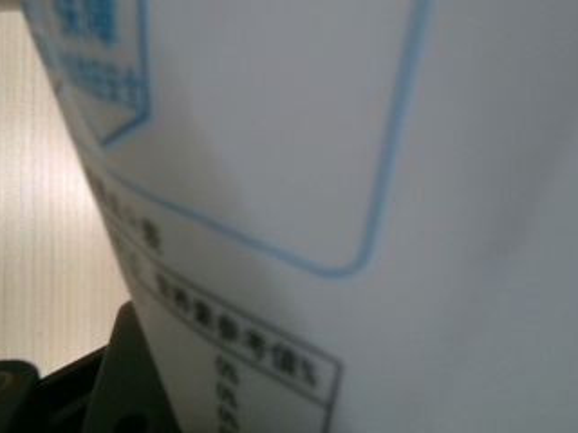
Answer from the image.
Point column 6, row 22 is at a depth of 16.5 cm.
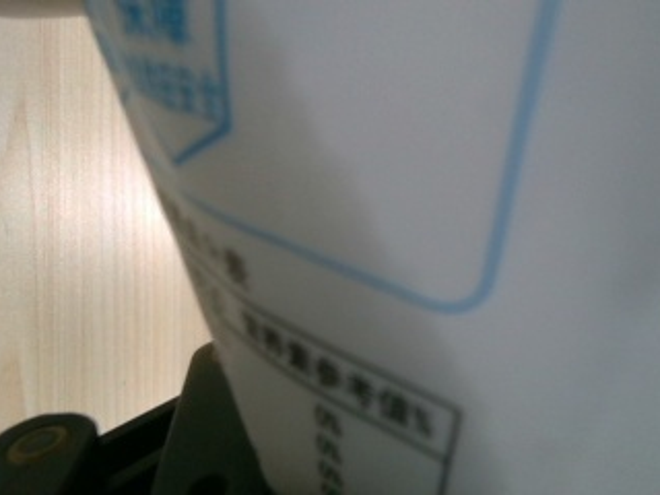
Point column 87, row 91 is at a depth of 18.7 cm.
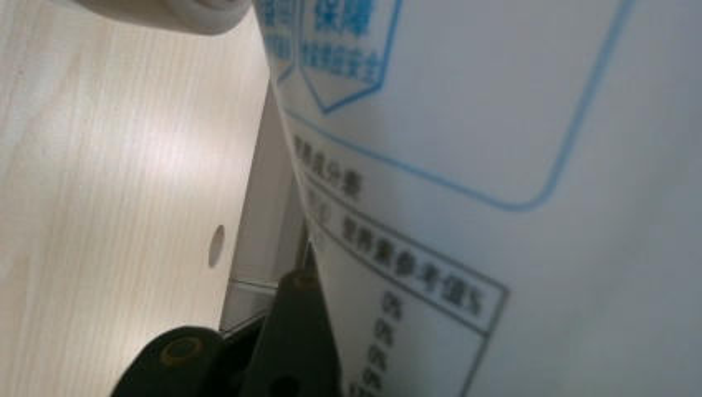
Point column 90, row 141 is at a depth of 17.0 cm.
